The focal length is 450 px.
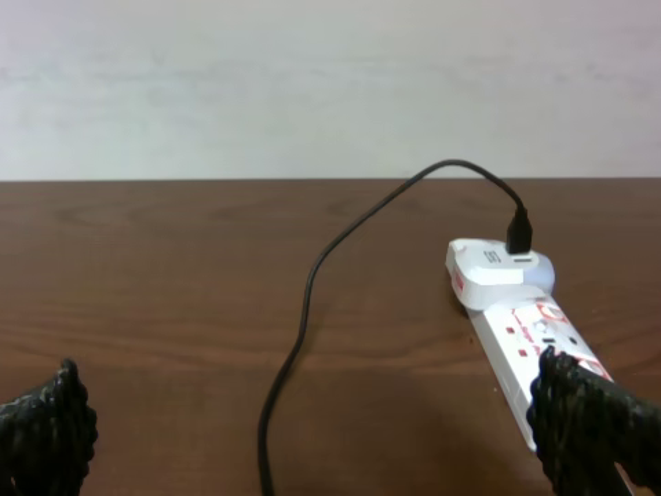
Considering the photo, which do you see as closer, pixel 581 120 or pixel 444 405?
pixel 444 405

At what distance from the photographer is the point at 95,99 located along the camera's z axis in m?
0.55

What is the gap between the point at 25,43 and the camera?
0.52 metres

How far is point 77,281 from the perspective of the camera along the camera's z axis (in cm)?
40.7

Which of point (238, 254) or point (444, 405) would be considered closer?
point (444, 405)

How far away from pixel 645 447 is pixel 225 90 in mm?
562

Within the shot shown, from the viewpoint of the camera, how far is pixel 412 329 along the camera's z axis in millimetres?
356

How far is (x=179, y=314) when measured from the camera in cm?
36.8

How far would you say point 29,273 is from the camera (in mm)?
417

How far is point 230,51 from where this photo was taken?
1.731 feet

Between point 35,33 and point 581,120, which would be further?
point 581,120

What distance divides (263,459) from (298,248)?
0.774 ft

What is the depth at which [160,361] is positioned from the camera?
0.32 metres

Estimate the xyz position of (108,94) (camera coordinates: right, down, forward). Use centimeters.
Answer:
(-28.4, -19.6, 54.8)

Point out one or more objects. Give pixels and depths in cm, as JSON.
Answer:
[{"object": "pale wall", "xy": [280, 83], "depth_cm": 54.8}, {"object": "white adapter", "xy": [495, 269], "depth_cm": 33.1}, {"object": "socket", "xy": [526, 338], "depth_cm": 30.6}]

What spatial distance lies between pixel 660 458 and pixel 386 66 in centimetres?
53.7

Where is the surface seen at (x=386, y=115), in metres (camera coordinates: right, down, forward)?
(0.070, -0.169, 0.573)

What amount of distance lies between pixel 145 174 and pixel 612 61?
606 millimetres
